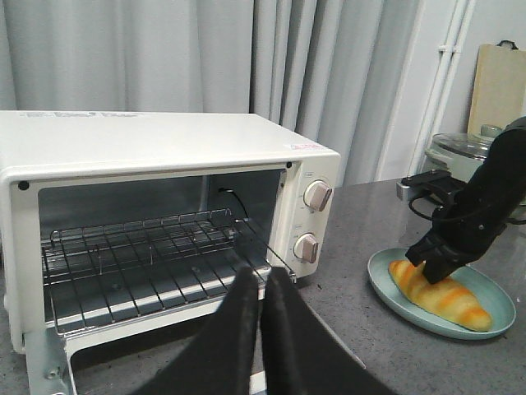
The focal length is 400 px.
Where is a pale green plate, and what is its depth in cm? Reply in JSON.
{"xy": [494, 299], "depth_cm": 59.9}
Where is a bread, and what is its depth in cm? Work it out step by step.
Position in the image: (448, 299)
Edge pixels: (431, 312), (450, 277)
Apparent span = √((450 − 431)² + (312 − 277)²) = 40 px
Actual span ≈ 5.6 cm
Depth = focal length × actual span / apparent span = 400 × 5.6 / 40 = 56.0 cm
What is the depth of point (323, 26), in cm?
78.3
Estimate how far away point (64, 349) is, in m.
0.364
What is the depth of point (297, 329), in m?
0.080
